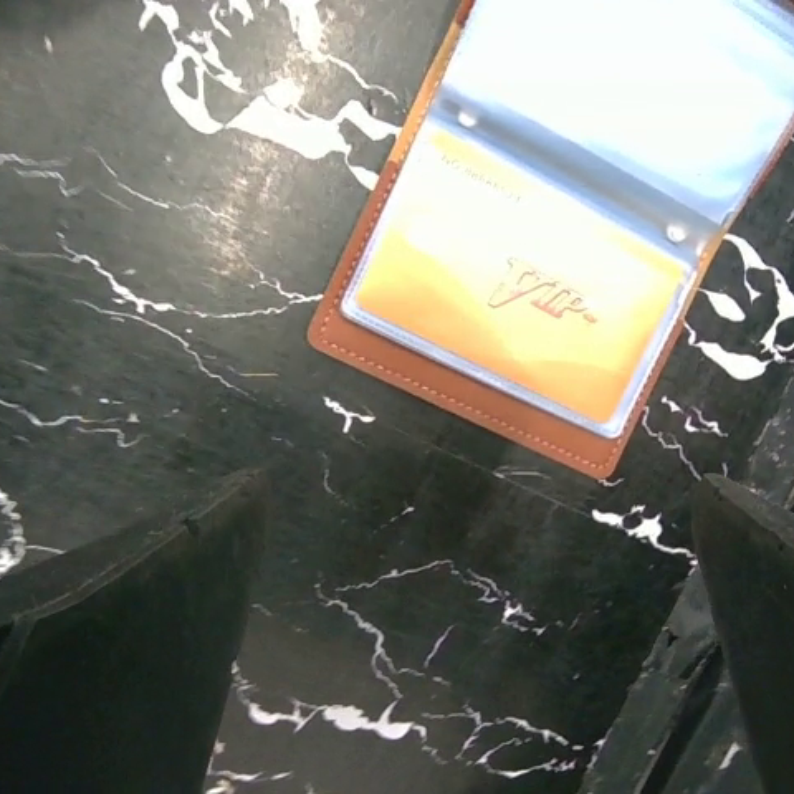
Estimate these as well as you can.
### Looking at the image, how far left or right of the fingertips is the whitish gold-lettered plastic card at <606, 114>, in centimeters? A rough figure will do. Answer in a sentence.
To be in line with the whitish gold-lettered plastic card at <606, 114>, the fingertips should slide 4 cm right.

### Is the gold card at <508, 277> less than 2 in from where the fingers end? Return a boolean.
False

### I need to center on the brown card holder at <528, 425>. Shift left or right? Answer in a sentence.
To center on the brown card holder at <528, 425>, the arm must translate right.

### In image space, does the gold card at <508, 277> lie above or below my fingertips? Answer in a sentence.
In the photo, the gold card at <508, 277> is above the fingertips.

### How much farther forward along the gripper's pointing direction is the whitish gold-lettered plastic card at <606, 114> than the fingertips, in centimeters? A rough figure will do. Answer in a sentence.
The approach depth from the fingertips to the whitish gold-lettered plastic card at <606, 114> is about 11 cm.

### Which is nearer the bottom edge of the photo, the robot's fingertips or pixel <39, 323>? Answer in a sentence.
The robot's fingertips are nearer the bottom of the photo than pixel <39, 323>.

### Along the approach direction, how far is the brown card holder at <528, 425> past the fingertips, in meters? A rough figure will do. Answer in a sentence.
Counting only the direction the gripper points, the brown card holder at <528, 425> is ahead of the jaw tips by 0.05 m.

